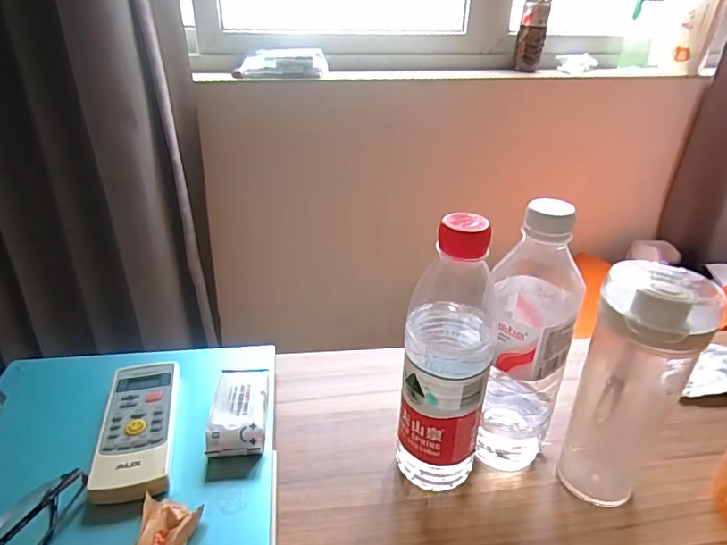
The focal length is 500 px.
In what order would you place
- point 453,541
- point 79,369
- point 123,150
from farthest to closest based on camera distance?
point 123,150
point 79,369
point 453,541

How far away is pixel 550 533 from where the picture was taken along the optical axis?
374 mm

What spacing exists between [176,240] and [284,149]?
1.429 ft

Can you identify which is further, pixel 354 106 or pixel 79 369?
pixel 354 106

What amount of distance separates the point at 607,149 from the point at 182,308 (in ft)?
4.109

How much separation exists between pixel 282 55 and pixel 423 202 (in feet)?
1.982

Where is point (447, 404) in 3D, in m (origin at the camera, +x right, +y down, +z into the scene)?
(0.058, 0.091, 0.348)

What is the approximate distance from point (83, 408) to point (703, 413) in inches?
24.38

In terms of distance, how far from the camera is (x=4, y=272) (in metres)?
1.138

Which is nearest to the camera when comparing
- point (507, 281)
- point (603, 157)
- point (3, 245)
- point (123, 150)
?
point (507, 281)

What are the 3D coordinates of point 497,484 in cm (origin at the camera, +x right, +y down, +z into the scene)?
(11.0, 17.4, 41.2)

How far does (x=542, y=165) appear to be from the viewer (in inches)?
58.89

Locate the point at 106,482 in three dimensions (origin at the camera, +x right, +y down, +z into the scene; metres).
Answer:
(-0.184, 0.151, 0.359)

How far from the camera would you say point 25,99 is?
99.5 centimetres

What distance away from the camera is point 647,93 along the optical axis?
1373 mm

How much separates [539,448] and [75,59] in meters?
0.954

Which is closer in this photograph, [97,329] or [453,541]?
[453,541]

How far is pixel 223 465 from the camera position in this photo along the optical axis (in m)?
0.394

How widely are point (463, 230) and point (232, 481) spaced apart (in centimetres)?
25.8

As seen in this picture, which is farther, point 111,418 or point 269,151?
point 269,151

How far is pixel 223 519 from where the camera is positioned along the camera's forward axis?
0.351m

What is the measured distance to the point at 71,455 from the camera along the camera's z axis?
0.491m

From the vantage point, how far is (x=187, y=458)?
0.399 meters
